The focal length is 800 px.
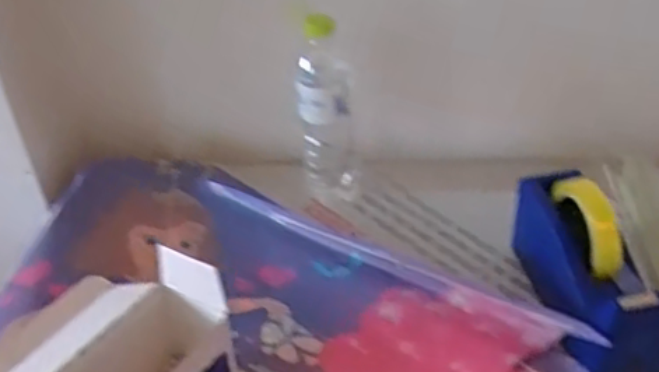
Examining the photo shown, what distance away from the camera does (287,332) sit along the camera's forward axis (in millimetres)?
788

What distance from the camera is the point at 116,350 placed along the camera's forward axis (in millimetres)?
680

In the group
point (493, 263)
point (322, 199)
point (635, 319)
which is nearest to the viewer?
point (635, 319)

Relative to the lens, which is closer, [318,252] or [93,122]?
[318,252]

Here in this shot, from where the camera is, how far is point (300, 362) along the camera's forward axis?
0.756m

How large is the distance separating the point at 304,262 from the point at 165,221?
0.180 m

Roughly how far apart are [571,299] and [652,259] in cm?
16.9

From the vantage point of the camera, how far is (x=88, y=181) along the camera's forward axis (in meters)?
0.930

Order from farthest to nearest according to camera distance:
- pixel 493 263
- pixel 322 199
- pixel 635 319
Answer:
pixel 322 199
pixel 493 263
pixel 635 319

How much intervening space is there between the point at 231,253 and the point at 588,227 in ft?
1.245

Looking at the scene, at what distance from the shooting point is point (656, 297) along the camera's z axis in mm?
667

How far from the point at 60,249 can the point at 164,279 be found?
0.795 feet

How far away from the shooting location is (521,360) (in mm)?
725

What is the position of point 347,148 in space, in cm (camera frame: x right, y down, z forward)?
(2.2, -4.4, 94.4)

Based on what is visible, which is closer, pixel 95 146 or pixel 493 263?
pixel 493 263

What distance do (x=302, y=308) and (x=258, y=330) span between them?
0.216 feet

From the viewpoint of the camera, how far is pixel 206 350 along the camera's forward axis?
662mm

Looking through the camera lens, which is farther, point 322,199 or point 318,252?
point 322,199

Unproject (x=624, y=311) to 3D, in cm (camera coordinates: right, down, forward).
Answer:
(25.6, 10.9, 69.3)

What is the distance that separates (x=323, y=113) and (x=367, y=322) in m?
0.227

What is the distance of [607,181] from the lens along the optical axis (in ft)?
3.106

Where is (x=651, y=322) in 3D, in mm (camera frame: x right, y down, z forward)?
(279, 118, 694)

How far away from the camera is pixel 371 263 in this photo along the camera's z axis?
84.2 cm
